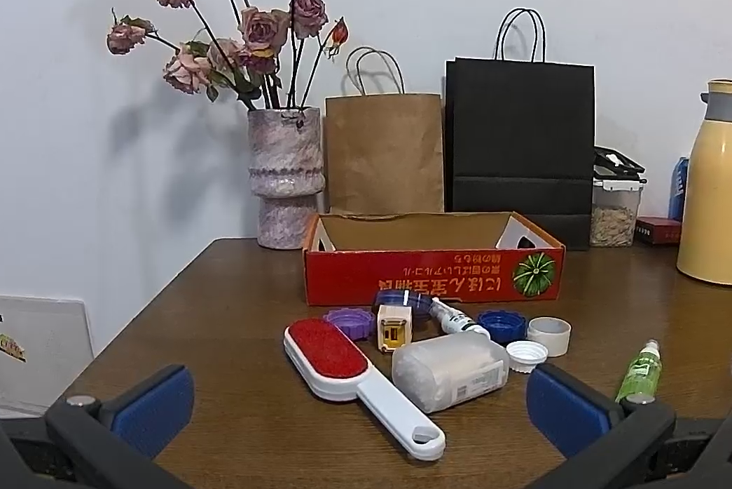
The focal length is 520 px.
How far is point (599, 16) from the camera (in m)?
0.873
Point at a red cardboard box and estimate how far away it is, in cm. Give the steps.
Pixel: (482, 257)
Edge pixels: (304, 261), (564, 256)
Size in the image = sqrt((564 - 304)^2 + (261 - 256)^2) = 260 px
True size ≈ 32.2 cm
Distance from the camera = focal length * true size / size in the image = 520 * 32.2 / 260 = 64.4 cm
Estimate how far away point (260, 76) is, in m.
0.803
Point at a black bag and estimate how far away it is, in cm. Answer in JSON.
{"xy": [518, 130], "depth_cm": 83.0}
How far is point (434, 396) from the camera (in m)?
0.395
